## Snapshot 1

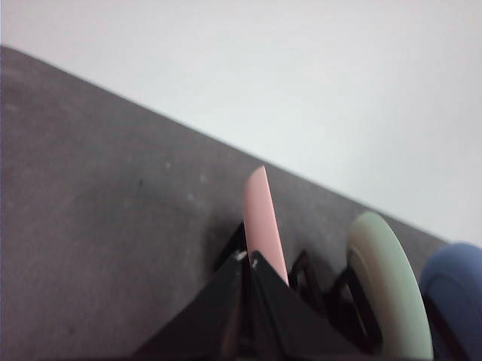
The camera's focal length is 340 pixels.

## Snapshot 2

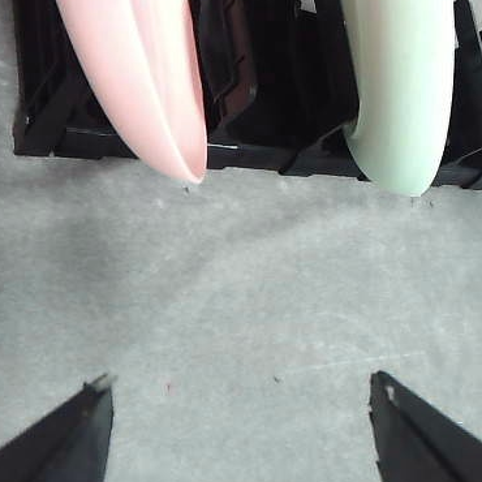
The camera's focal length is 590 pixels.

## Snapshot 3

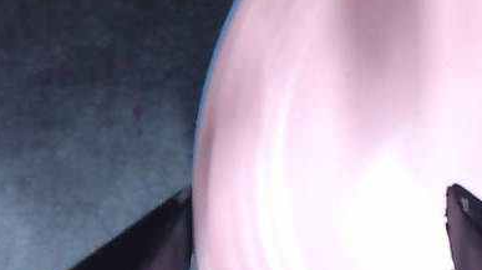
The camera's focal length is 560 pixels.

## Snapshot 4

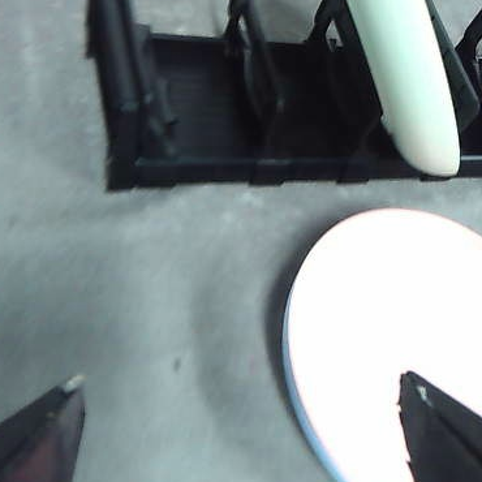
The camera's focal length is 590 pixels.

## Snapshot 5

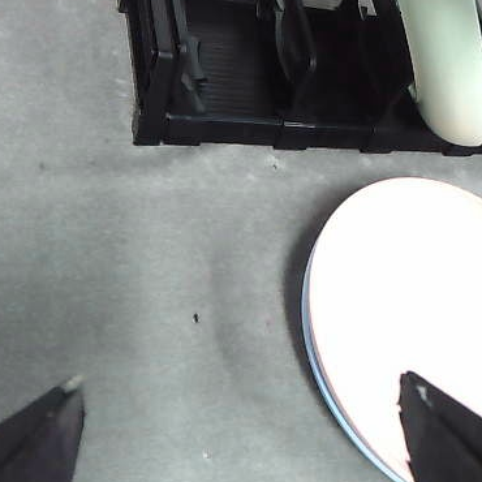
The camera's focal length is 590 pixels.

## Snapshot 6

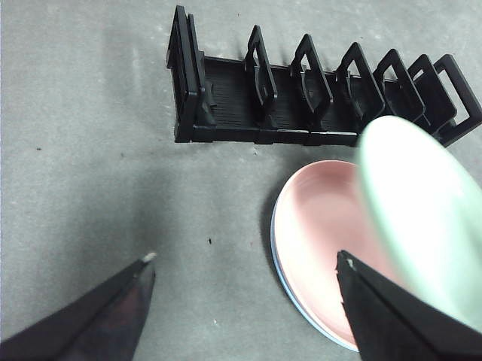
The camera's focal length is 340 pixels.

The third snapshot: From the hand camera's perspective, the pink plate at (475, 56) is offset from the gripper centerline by 0.010 metres up.
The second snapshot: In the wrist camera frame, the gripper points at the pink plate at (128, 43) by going up.
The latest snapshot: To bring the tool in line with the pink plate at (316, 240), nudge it right.
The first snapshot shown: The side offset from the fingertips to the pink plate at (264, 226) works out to 0.013 metres right.
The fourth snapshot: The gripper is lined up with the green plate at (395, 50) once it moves 0.074 metres right and 0.061 metres up.
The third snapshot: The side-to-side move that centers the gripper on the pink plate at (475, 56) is 0.049 metres right.
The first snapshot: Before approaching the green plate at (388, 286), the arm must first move 0.131 metres right and 0.133 metres down.
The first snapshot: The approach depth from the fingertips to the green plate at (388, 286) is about 0.161 metres.
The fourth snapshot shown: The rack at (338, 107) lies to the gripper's right.
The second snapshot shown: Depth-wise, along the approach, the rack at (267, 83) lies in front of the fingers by 0.275 metres.
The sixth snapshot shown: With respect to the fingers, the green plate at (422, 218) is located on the right.
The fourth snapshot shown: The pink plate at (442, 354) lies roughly 0.285 metres from the fingertips.
